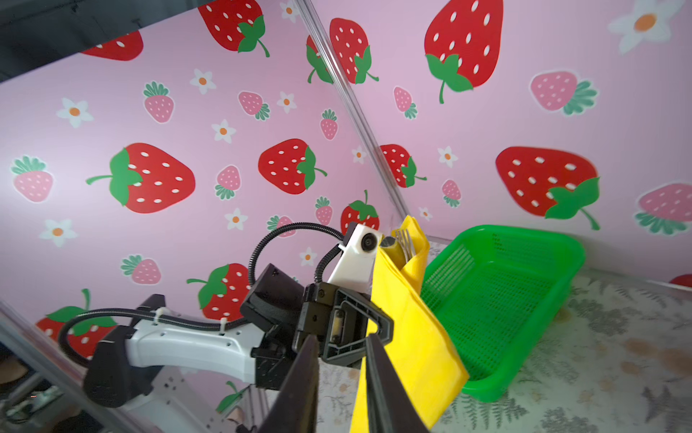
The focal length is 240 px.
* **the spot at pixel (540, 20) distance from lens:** 385 mm.
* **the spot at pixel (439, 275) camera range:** 630 mm.
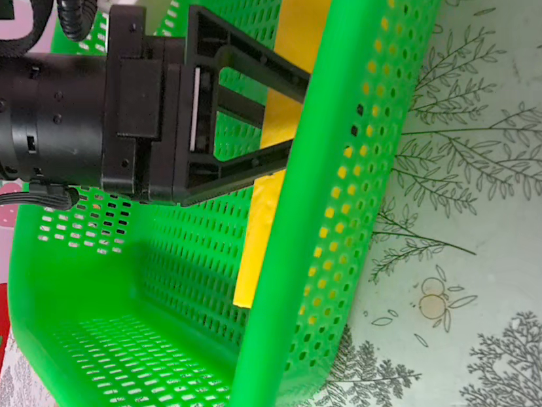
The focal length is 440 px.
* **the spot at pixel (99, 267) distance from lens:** 334 mm.
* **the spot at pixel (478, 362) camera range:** 190 mm.
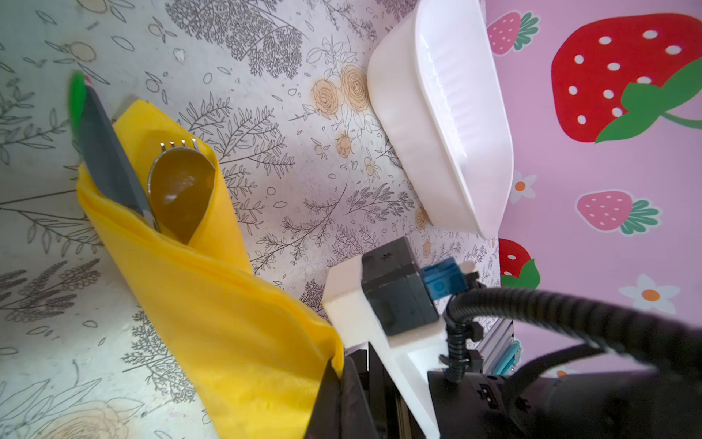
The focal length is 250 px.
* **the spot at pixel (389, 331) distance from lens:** 110 mm.
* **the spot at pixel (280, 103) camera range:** 182 mm.
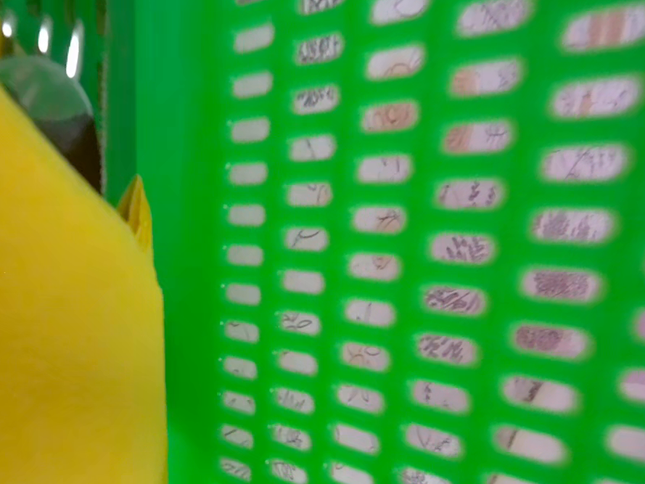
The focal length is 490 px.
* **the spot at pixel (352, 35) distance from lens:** 106 mm.
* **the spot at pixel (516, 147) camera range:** 95 mm.
